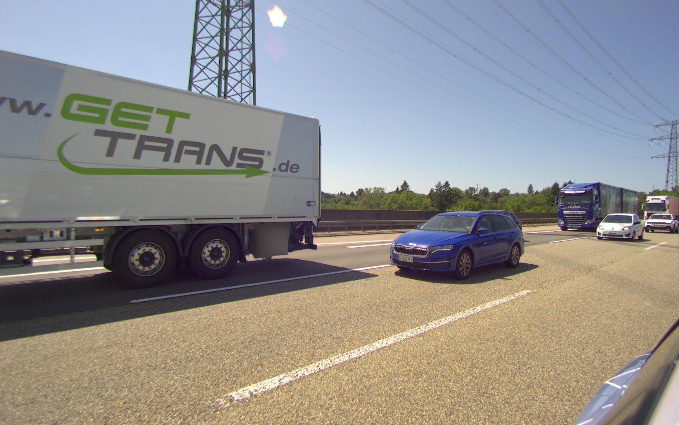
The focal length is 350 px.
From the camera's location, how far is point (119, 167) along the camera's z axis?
6.08 meters

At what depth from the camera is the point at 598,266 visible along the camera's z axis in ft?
31.1

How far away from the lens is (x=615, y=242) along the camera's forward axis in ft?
56.6

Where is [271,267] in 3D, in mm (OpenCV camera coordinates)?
(-1574, 1406, 8700)

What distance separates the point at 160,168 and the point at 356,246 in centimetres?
859

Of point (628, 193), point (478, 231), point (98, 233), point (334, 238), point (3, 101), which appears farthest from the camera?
point (628, 193)

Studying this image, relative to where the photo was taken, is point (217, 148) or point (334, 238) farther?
point (334, 238)

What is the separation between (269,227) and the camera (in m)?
8.76

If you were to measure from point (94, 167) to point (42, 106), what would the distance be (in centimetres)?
107

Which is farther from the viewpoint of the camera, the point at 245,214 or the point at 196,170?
the point at 245,214

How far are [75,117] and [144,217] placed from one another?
186cm

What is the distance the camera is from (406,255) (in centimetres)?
785

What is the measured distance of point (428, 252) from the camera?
293 inches

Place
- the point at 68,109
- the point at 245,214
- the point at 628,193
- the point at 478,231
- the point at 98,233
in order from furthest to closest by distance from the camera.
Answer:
the point at 628,193
the point at 478,231
the point at 245,214
the point at 98,233
the point at 68,109

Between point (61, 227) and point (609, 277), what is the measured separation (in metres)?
10.9

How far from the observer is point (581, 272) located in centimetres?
863

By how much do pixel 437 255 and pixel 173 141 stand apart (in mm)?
5702

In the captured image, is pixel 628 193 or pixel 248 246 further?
pixel 628 193

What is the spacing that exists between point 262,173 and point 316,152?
5.39ft

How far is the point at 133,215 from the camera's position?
6180 mm

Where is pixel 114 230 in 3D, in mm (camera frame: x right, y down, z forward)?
(-4093, 386, 6504)

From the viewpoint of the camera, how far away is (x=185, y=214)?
689 cm

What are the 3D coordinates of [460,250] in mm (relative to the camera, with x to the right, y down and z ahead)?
(2678, 852, 7467)
